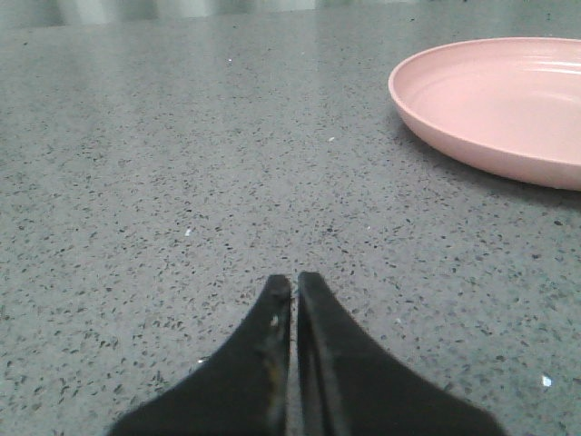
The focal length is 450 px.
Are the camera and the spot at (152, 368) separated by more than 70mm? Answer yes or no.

Yes

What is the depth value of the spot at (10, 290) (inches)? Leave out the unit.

7.6

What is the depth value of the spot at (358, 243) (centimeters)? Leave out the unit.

21.0

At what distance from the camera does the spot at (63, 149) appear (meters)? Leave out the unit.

0.304

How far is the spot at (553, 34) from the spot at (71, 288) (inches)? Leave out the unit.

20.9

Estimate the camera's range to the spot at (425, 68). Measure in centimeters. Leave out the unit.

34.4

